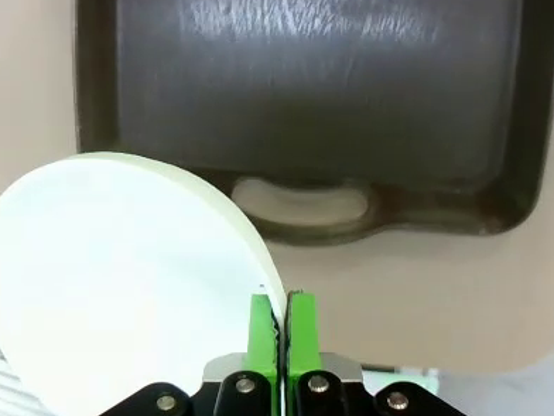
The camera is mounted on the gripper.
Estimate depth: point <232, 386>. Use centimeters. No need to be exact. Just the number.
10
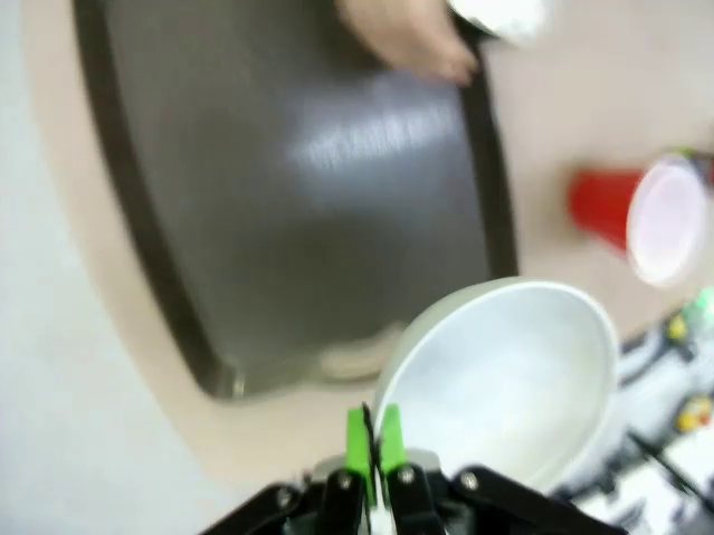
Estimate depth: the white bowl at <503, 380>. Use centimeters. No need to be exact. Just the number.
15
